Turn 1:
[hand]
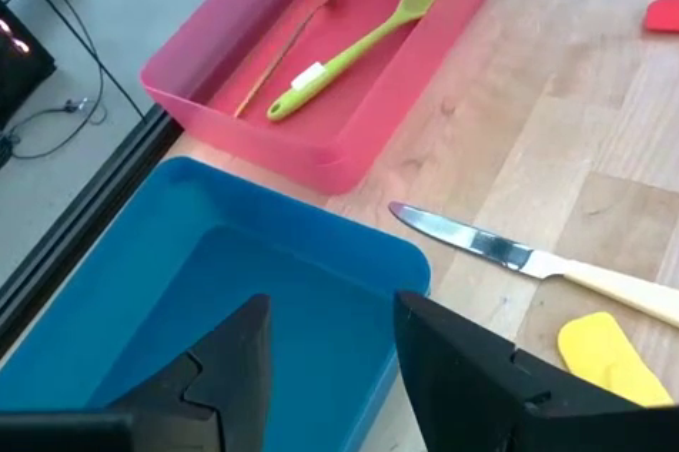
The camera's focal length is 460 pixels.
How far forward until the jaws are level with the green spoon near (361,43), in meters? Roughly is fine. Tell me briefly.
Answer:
0.30 metres forward.
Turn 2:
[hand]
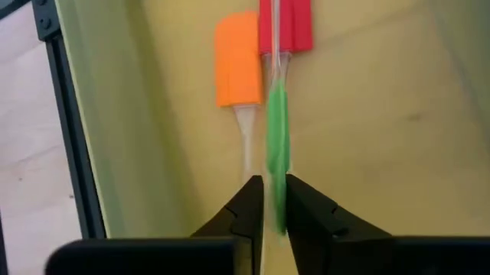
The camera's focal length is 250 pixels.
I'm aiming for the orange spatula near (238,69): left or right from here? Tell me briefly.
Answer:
Looks like left.
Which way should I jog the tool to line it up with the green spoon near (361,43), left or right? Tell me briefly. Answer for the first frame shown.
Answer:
Right, judging by the image.
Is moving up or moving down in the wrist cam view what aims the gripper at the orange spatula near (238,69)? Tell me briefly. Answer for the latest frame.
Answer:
Camera frame says up.
